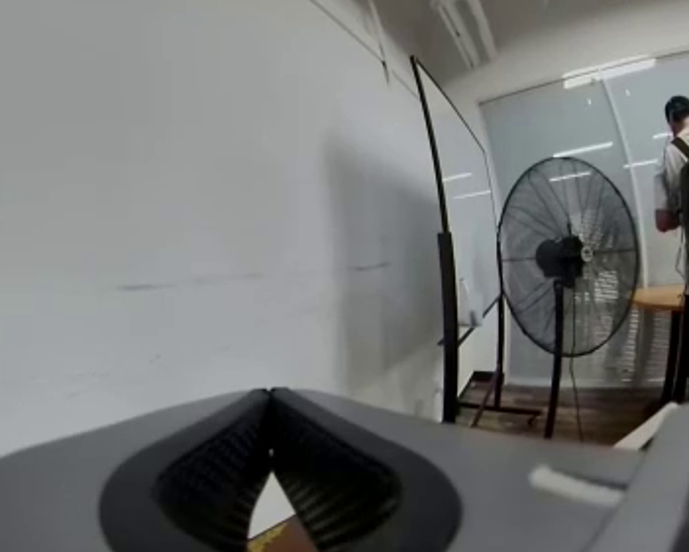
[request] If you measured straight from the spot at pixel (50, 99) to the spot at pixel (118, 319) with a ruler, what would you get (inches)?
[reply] A string stretched from the spot at pixel (50, 99) to the spot at pixel (118, 319) would measure 15.7 inches.
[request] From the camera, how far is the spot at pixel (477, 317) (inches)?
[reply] Seen from the camera, the spot at pixel (477, 317) lies at a depth of 33.5 inches.
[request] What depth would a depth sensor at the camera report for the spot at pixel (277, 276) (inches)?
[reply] Relative to the camera, the spot at pixel (277, 276) sits at a depth of 27.6 inches.
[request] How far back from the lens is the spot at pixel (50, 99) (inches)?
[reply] Along the camera's viewing axis, the spot at pixel (50, 99) is 10.5 inches out.
